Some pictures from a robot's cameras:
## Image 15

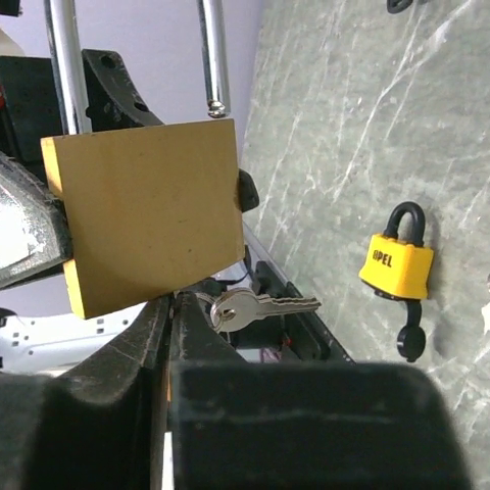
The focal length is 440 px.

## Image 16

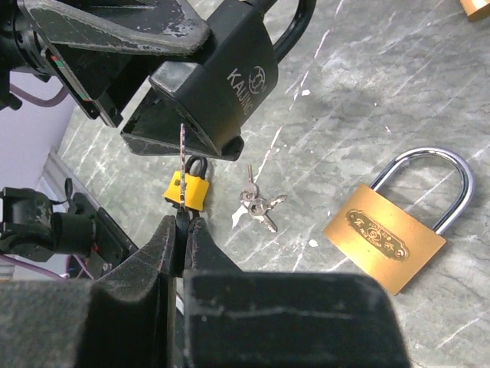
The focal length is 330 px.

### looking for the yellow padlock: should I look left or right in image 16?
right

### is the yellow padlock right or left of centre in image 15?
right

